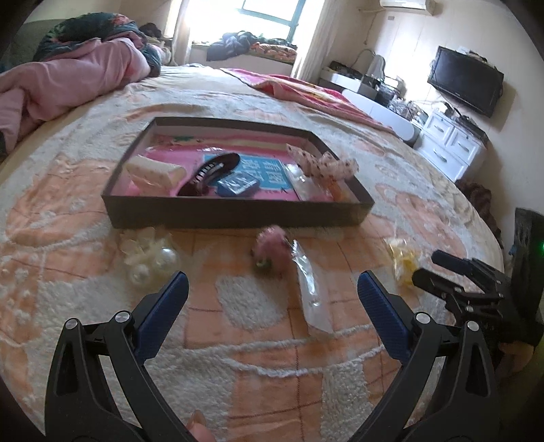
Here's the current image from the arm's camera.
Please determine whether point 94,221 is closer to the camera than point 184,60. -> yes
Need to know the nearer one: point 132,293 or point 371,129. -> point 132,293
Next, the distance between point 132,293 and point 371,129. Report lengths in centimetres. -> approx. 100.5 cm
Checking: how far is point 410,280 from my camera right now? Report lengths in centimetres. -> approx. 18.6 cm
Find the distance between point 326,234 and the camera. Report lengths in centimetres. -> approx. 23.1 cm
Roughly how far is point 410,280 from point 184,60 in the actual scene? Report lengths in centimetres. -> approx. 271.2 cm
